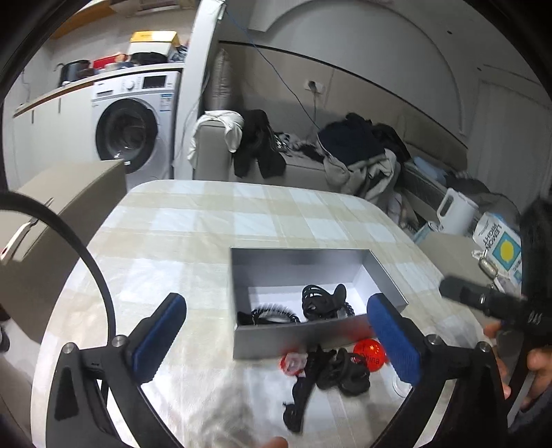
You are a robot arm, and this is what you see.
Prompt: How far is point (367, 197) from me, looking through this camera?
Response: 133.9 centimetres

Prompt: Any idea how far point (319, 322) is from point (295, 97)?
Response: 184.6 centimetres

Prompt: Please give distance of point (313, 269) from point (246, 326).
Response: 13.5 centimetres

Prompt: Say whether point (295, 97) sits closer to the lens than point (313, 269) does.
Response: no

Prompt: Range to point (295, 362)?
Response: 17.1 centimetres

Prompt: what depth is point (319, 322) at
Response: 16.0 centimetres

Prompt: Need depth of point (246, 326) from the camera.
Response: 14.5 centimetres

